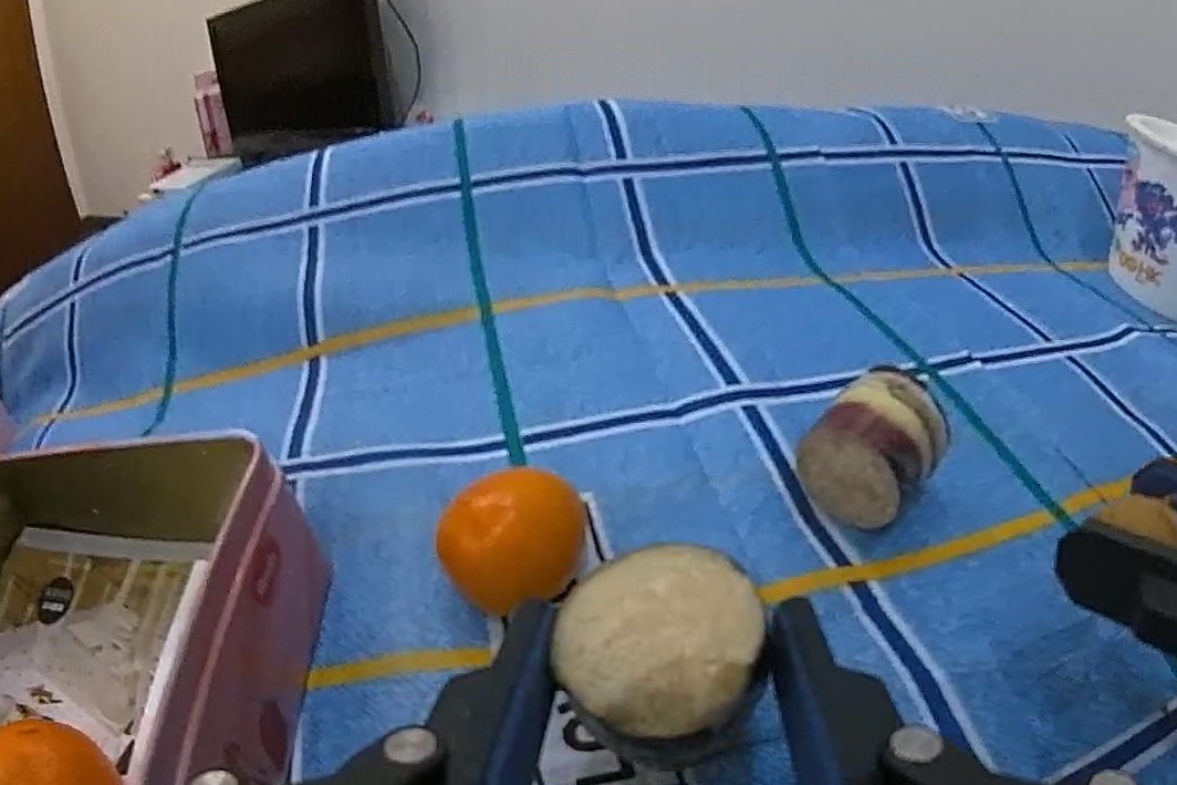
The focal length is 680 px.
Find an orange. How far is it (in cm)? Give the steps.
Location: (514, 532)
Edges: (443, 564), (584, 512)
Size in the image = √((584 - 443)² + (564 - 512)²) = 150 px
Actual size ≈ 3.7 cm
Depth = focal length · actual size / size in the image = 680 · 3.7 / 150 = 16.8 cm
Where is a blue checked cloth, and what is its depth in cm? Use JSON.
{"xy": [674, 342], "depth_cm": 25.7}
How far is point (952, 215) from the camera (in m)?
0.337
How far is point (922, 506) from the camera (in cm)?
19.6
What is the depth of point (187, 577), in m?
0.168
